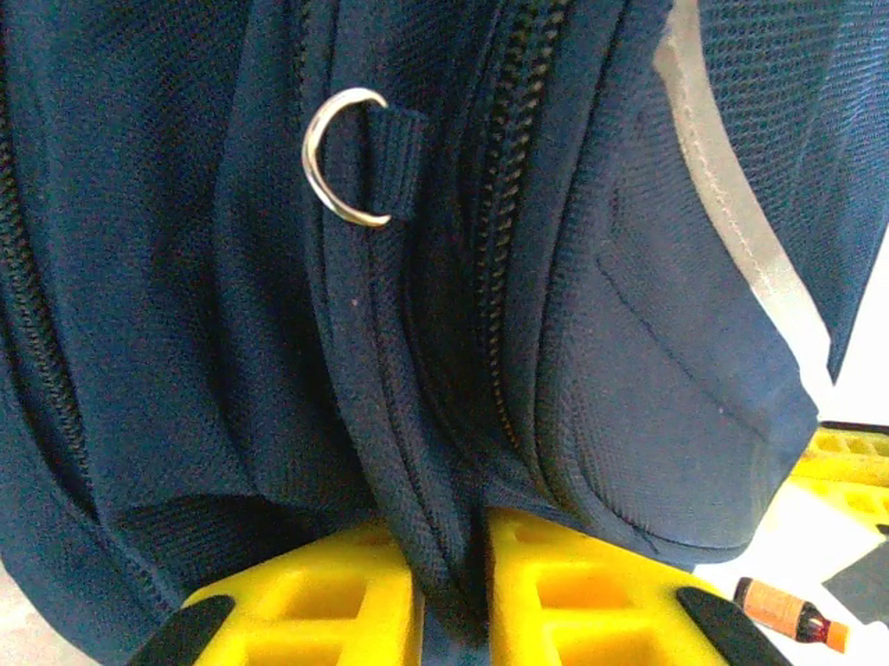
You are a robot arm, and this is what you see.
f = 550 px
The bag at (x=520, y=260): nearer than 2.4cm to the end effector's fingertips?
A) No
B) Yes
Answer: A) No
